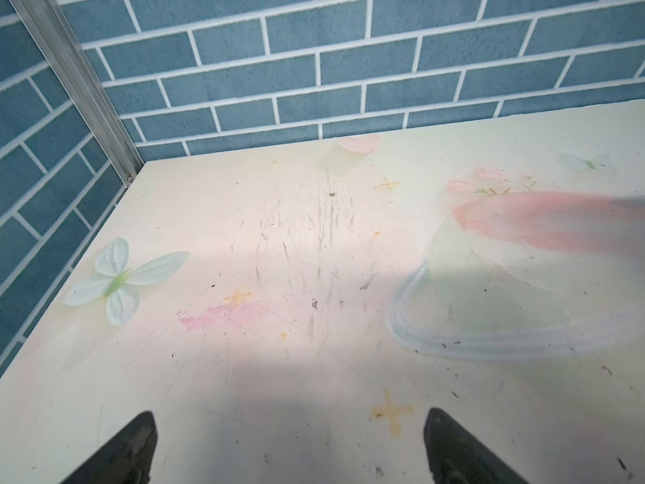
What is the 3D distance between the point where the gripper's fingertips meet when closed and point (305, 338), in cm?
10.7

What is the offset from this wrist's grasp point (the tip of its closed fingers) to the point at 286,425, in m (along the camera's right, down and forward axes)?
(-0.009, 0.046, 0.066)

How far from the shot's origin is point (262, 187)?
33.3cm

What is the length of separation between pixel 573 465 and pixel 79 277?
1.290 ft

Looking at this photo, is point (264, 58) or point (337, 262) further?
point (264, 58)

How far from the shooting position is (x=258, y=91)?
393 mm

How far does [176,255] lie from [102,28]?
0.301 m

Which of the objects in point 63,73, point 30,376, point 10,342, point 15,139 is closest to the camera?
point 30,376

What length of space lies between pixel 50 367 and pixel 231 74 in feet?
1.222

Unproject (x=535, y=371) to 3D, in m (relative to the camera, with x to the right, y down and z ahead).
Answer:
(0.127, 0.074, 0.177)

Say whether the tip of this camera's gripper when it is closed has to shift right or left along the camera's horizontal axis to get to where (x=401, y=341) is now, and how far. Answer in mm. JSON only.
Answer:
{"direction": "right", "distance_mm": 66}

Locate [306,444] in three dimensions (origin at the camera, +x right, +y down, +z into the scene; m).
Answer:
(-0.009, 0.109, 0.148)

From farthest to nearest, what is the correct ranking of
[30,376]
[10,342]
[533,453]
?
[10,342]
[30,376]
[533,453]

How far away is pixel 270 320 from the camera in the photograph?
20.6 cm

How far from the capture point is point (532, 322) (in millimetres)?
200

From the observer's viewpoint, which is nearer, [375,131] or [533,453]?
[533,453]

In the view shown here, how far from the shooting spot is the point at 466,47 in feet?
1.251

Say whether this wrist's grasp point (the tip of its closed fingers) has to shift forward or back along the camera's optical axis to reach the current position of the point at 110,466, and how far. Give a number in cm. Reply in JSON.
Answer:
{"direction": "back", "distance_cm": 3.2}

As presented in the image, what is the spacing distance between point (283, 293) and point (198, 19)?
0.337m

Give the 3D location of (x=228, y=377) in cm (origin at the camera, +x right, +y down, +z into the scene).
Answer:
(-6.5, 8.8, 17.6)

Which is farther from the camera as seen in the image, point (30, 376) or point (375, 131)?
point (375, 131)

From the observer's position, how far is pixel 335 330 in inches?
7.81

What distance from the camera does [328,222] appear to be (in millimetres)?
282

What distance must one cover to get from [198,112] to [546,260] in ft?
1.458

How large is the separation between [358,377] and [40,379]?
242 mm

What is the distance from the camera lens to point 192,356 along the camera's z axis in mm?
187

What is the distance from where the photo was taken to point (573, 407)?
16.3 centimetres
